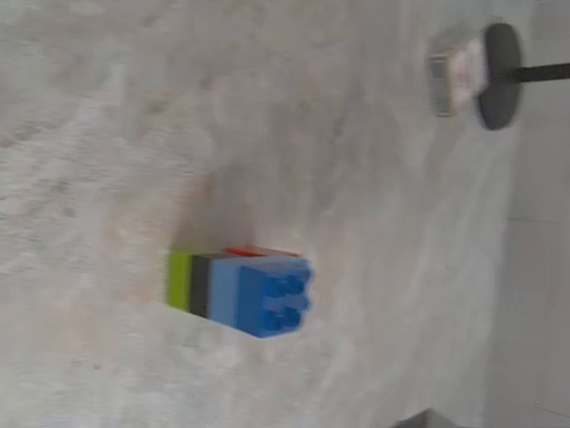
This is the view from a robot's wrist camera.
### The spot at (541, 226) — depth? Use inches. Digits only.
30.7

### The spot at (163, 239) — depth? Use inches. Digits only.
11.8

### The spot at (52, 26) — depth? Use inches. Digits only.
9.3

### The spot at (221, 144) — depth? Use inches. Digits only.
13.1

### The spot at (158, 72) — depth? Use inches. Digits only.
11.3

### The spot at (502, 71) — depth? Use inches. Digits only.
25.7

